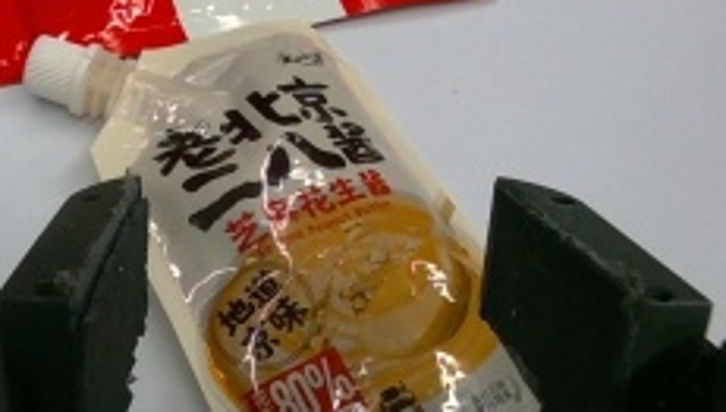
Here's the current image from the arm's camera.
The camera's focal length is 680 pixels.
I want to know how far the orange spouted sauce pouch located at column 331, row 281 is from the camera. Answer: around 15.8 centimetres
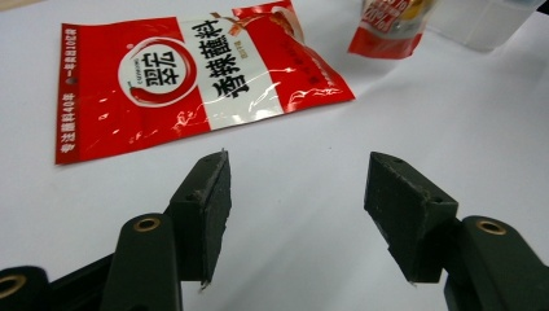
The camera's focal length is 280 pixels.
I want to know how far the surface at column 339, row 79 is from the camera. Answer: around 24.7 centimetres
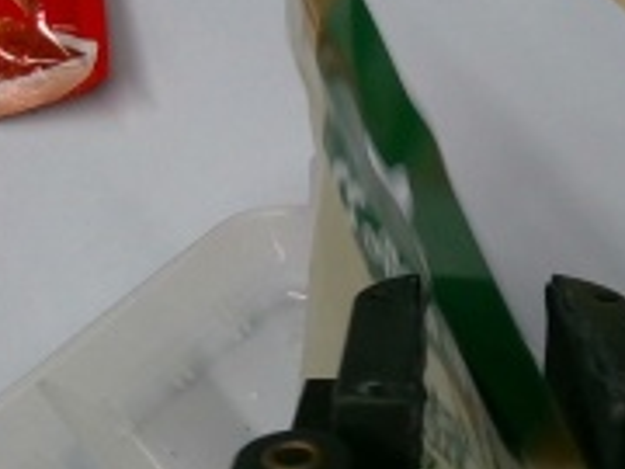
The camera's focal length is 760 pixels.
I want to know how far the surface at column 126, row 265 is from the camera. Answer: around 28.5 centimetres
